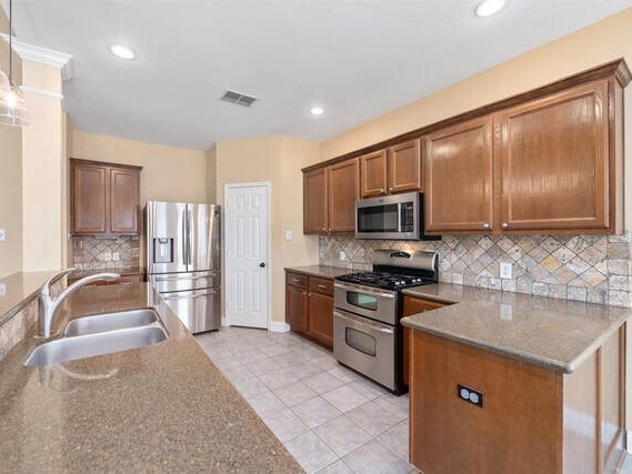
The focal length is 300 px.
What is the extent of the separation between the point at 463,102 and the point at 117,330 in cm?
311

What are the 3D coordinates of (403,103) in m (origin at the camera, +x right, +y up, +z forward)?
(0.92, 1.41, 3.21)

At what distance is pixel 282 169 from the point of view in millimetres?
4141

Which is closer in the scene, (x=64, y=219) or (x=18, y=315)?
(x=18, y=315)

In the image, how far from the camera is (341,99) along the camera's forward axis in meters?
3.10

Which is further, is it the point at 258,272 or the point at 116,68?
the point at 258,272

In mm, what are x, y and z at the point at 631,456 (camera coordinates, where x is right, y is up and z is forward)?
(1904, -1332, 1907)

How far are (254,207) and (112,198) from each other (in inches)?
71.0

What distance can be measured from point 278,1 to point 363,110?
176 cm

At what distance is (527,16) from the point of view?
77.2 inches

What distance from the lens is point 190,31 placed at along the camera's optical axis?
6.63 feet

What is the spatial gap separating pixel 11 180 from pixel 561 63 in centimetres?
426

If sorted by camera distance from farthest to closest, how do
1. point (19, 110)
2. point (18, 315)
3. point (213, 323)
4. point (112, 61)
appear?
point (213, 323) → point (112, 61) → point (19, 110) → point (18, 315)

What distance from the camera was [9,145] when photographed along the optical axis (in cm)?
232

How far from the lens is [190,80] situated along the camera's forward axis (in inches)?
104

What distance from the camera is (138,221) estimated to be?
3.86 m

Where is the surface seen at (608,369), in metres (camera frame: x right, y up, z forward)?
(1.59, -0.72, 1.71)

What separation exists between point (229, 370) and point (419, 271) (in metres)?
2.11

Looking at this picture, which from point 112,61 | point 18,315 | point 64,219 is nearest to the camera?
point 18,315

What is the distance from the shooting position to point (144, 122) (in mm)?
3545

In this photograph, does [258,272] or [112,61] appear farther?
[258,272]

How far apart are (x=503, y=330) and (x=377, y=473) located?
1.08 meters

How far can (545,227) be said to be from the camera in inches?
76.1
